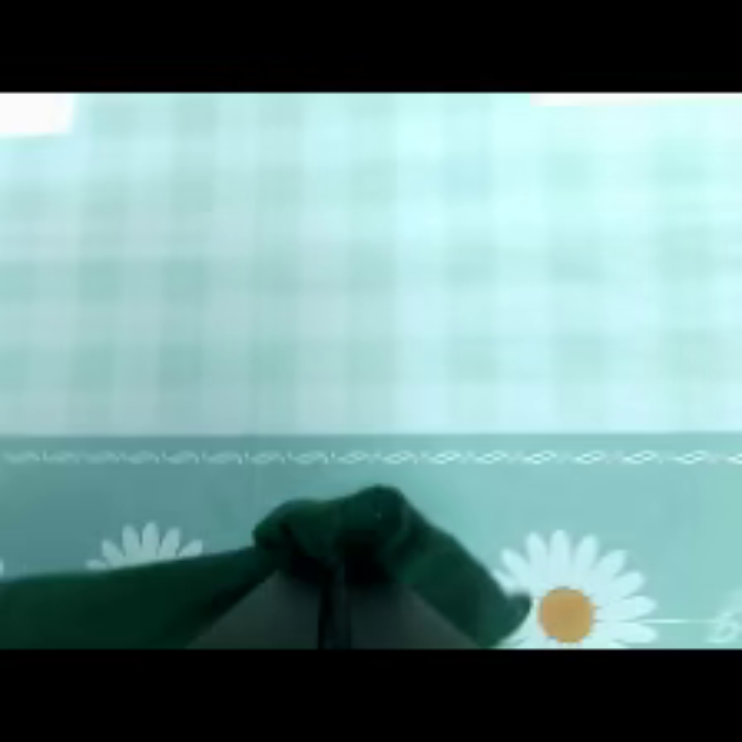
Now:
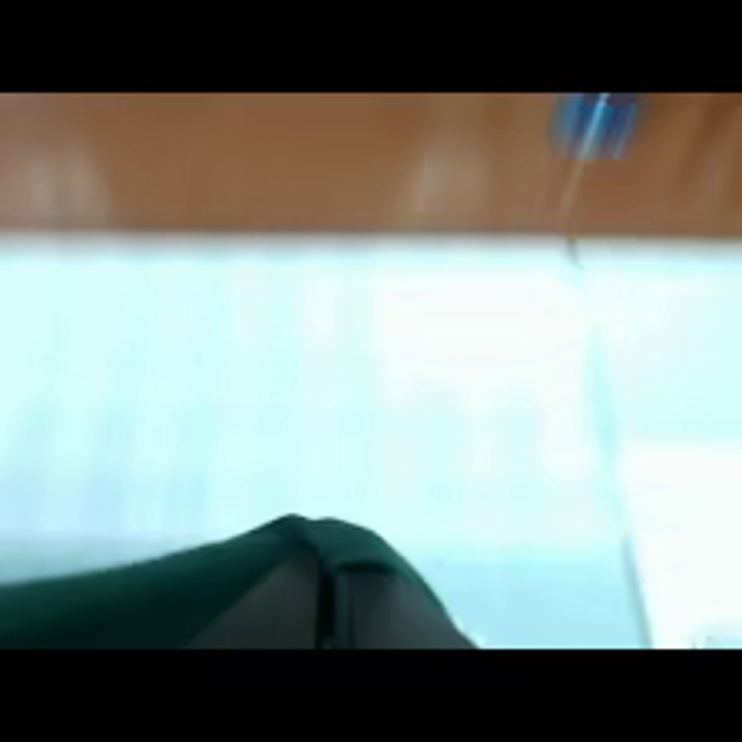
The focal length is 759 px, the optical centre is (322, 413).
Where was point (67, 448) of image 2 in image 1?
[142, 350]
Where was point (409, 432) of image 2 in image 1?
[529, 318]
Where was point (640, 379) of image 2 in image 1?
out of view
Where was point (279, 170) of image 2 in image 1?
out of view
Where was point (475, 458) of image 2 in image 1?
[612, 350]
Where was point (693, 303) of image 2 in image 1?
out of view
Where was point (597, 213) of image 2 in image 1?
out of view
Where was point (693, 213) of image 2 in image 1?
out of view
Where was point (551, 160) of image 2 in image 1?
out of view
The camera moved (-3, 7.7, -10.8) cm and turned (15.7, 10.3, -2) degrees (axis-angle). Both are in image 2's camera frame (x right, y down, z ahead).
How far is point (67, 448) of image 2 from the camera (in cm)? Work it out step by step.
Match in image 1: (142, 350)
Lens distortion: small
With the camera's turn undone = (142, 350) rotated by (-15.7, -10.3, 2) degrees = (-16, 554)
Parallax in y = 554 - 448 = 106 px
Pixels from centre = 554 - 413 = 141 px
Depth = (focal length · move down - pixels from centre · move ahead) / parallax = (759 · 7.7 - 141 · (-10.8)) / 106 = (5844.3 - (-1522.8)) / 106 = 7367.1 / 106 = 69.5 cm
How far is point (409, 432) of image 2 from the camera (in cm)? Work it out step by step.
Match in image 1: (529, 318)
Lens distortion: small
With the camera's turn undone = (529, 318) rotated by (-15.7, -10.3, 2) degrees = (387, 532)
Parallax in y = 532 - 432 = 100 px
Pixels from centre = 532 - 413 = 119 px
Depth = (focal length · move down - pixels from centre · move ahead) / parallax = (759 · 7.7 - 119 · (-10.8)) / 100 = (5844.3 - (-1285.2)) / 100 = 7129.5 / 100 = 71.3 cm
